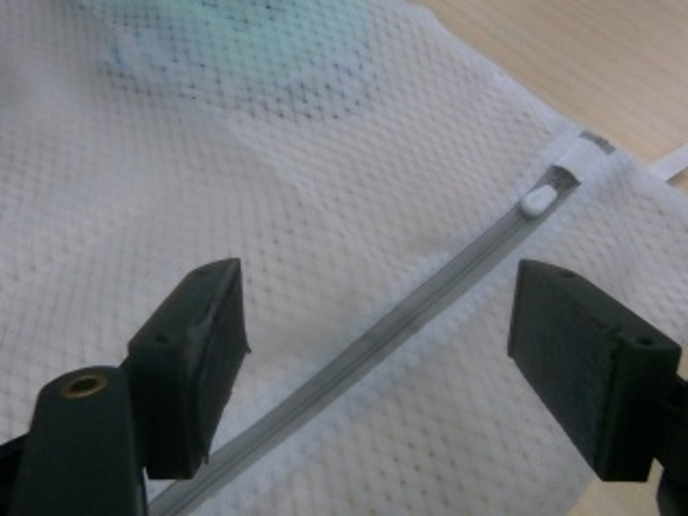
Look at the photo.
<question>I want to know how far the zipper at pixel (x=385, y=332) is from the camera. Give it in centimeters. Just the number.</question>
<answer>18.6</answer>
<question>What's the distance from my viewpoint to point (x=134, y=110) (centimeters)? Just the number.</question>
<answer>23.5</answer>
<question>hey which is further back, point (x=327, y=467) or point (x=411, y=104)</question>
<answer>point (x=411, y=104)</answer>
